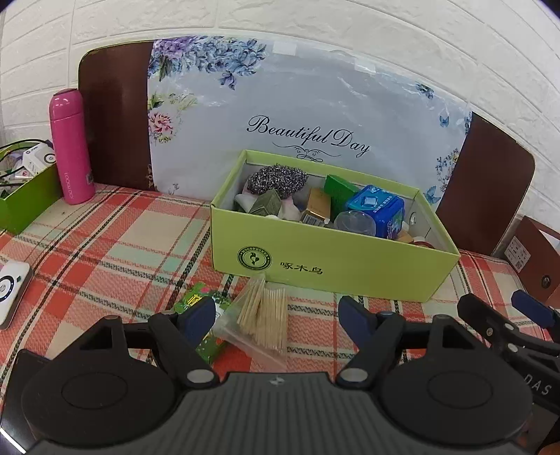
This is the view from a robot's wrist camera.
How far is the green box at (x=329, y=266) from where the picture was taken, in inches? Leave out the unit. 10.5
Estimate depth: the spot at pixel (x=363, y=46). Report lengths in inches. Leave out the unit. 10.7
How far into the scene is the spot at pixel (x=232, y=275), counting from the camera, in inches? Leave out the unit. 11.5
